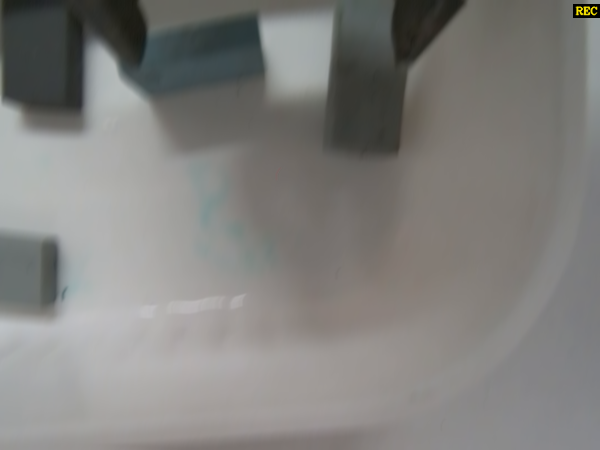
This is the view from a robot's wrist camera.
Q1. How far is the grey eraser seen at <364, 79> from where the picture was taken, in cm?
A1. ~11.8cm

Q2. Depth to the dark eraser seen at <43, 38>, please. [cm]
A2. ~12.5cm

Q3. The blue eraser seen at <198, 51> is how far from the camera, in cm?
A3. ~11.6cm

